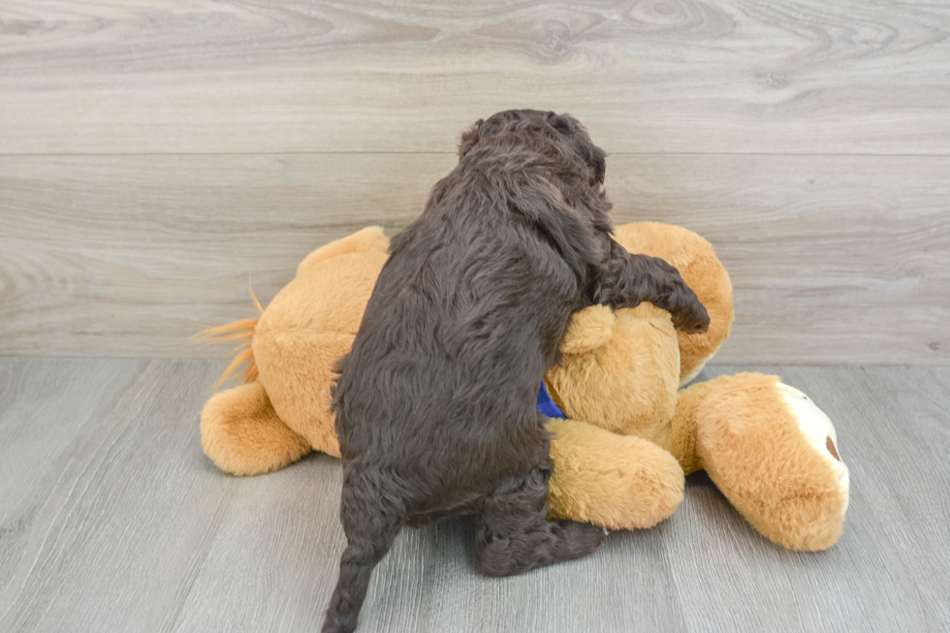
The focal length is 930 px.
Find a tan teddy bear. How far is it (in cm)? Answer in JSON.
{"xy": [584, 388], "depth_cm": 71.9}
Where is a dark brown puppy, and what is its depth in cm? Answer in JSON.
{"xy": [482, 351], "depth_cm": 62.8}
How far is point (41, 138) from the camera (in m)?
0.897
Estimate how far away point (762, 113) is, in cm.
84.1
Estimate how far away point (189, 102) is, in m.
0.865
